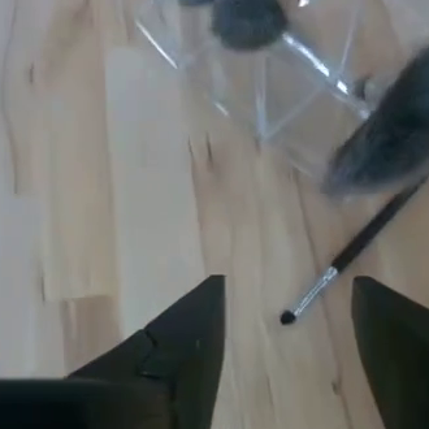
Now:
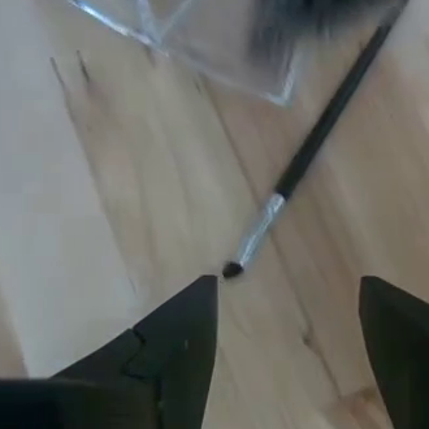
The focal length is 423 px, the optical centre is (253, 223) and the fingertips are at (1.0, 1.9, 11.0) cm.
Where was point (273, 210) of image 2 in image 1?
[327, 278]
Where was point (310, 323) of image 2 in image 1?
[340, 372]
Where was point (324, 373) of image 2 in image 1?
[344, 416]
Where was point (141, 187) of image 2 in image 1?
[231, 243]
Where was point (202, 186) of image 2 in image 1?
[277, 250]
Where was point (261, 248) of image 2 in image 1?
[313, 305]
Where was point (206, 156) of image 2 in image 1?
[284, 229]
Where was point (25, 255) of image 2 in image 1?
[141, 273]
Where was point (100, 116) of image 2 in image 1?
[213, 185]
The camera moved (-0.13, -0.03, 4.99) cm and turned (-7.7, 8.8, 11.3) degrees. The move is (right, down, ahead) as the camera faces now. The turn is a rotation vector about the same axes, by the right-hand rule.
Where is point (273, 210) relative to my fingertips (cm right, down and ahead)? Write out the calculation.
Same point in image 1: (327, 278)
Lens distortion: small
Without the rotation = (327, 278) rotated by (7.7, -8.8, -11.3) degrees = (265, 212)
Disparity in x = 265 - 273 = -8 px, too small to triangulate
Depth by eye ~ 16.1 cm
Right of the camera = (x - centre x) * depth / focal length = (273 - 253) * 16.1 / 423 = 0.8 cm
Down from the camera = (y - centre y) * depth / focal length = (210 - 223) * 16.1 / 423 = -0.5 cm
From the fingertips = (right, down, depth) - fingertips = (0.8, -0.5, 16.1) - (1.0, 1.9, 11.0) = (-0.2, -2.4, 5.1) cm
Between the fingers? no
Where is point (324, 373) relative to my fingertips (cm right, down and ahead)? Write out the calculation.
Same point in image 1: (344, 416)
Lens distortion: small
Without the rotation = (344, 416) rotated by (7.7, -8.8, -11.3) degrees = (303, 334)
Disparity in y = 334 - 373 = -39 px
Pixels from centre = 334 - 223 = 111 px
Depth = (focal length * move down - pixels from centre * move ahead) / disparity = (423 * (-0.03) - 111 * 4.99) / (-39) = (-12.69 - 553.89) / (-39) = -566.58 / (-39) = 14.5 cm
Right of the camera = (x - centre x) * depth / focal length = (324 - 253) * 14.5 / 423 = 2.4 cm
Down from the camera = (y - centre y) * depth / focal length = (373 - 223) * 14.5 / 423 = 5.1 cm
From the fingertips = (right, down, depth) - fingertips = (2.4, 5.1, 14.5) - (1.0, 1.9, 11.0) = (1.4, 3.2, 3.5) cm
Between the fingers? no
